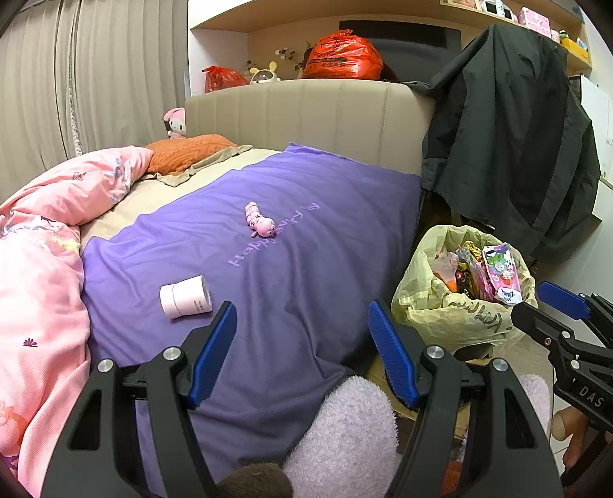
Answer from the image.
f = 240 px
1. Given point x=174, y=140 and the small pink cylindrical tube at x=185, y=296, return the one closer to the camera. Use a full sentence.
Point x=174, y=140 and the small pink cylindrical tube at x=185, y=296 differ in depth, and the closer of them is the small pink cylindrical tube at x=185, y=296.
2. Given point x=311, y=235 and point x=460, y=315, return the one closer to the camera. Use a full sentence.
Point x=311, y=235 and point x=460, y=315 differ in depth, and the closer of them is point x=460, y=315.
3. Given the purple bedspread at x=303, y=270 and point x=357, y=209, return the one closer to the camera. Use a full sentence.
The purple bedspread at x=303, y=270 and point x=357, y=209 differ in depth, and the closer of them is the purple bedspread at x=303, y=270.
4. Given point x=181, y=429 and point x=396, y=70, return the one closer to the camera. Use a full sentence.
Point x=181, y=429 and point x=396, y=70 differ in depth, and the closer of them is point x=181, y=429.
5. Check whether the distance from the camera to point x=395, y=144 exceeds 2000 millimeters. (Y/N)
N
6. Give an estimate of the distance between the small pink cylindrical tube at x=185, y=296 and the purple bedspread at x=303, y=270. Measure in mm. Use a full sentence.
The Euclidean distance from the small pink cylindrical tube at x=185, y=296 to the purple bedspread at x=303, y=270 measures 183 millimeters.
